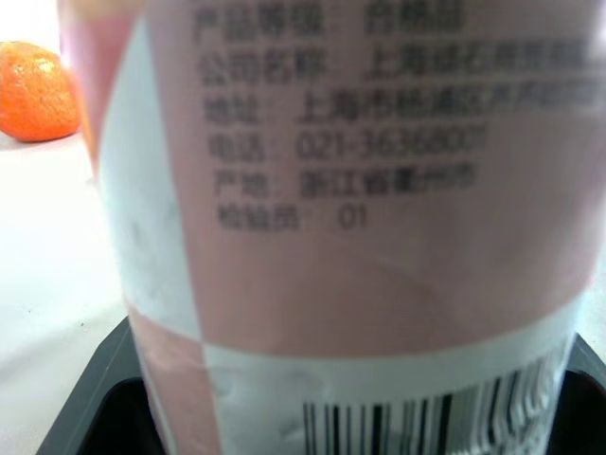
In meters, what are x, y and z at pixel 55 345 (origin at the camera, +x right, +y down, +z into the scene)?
(-0.078, 0.037, 0.115)

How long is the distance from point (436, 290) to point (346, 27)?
0.040 metres

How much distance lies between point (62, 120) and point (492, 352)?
1.106ft

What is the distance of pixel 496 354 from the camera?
0.062 meters

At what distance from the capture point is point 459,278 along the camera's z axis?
0.191 ft

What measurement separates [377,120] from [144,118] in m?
0.034

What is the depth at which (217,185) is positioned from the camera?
5.4cm

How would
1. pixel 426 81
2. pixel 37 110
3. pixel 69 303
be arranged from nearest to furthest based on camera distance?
pixel 426 81 < pixel 69 303 < pixel 37 110

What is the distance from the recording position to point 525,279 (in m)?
0.062

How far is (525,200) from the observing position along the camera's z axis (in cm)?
5.7

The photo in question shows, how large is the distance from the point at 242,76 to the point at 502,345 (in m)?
0.059

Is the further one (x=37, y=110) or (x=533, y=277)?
(x=37, y=110)

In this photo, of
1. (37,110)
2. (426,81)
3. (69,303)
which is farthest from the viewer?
(37,110)

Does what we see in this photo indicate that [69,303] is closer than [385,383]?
No

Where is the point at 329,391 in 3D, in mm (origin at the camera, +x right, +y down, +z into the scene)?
(4, 27, 61)

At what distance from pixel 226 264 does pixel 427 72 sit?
40 mm

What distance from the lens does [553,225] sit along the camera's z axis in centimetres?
6.2

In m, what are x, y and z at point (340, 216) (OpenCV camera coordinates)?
(0.005, -0.002, 0.054)

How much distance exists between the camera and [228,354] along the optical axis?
61 millimetres

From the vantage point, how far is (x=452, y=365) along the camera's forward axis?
0.061 meters

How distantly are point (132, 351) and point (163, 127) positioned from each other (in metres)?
0.043

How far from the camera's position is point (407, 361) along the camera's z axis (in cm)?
6.0

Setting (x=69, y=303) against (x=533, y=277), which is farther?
(x=69, y=303)
